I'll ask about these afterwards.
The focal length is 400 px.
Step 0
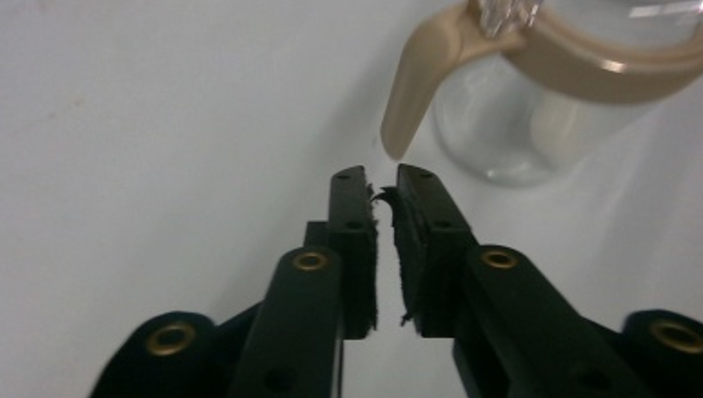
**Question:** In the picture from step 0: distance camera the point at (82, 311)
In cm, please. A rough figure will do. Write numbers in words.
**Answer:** Seventeen centimetres.

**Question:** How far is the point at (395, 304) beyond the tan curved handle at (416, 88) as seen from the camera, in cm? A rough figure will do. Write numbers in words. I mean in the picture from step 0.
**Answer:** Five centimetres.

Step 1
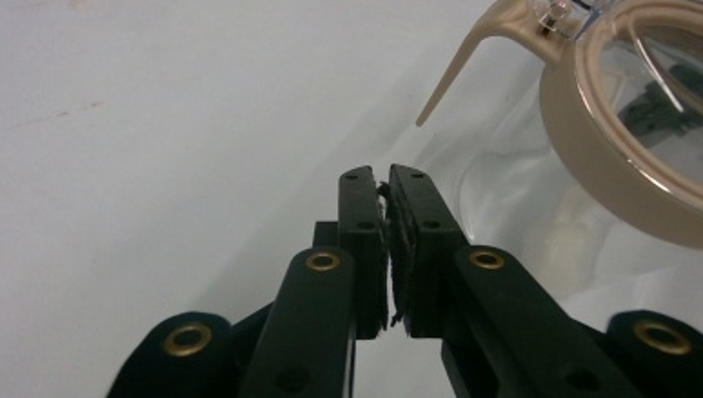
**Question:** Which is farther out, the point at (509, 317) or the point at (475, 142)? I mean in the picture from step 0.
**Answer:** The point at (475, 142).

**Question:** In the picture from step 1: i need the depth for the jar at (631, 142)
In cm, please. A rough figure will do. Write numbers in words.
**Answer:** Ten centimetres.

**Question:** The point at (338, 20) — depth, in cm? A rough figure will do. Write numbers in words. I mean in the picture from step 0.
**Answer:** Twenty-two centimetres.

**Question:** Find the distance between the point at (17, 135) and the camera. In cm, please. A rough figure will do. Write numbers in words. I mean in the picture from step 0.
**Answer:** Twenty centimetres.

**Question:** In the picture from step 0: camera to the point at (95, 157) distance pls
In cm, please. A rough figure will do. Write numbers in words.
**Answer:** Twenty centimetres.

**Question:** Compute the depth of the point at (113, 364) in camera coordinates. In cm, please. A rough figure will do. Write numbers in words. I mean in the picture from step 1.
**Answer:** Fourteen centimetres.

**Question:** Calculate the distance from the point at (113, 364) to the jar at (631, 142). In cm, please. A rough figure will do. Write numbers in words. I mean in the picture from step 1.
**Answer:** Eighteen centimetres.

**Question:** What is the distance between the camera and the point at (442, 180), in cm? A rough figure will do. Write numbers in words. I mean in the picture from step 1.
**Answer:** Twenty centimetres.

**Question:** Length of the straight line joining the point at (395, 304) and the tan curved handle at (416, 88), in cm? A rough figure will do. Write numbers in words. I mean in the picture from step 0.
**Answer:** Ten centimetres.

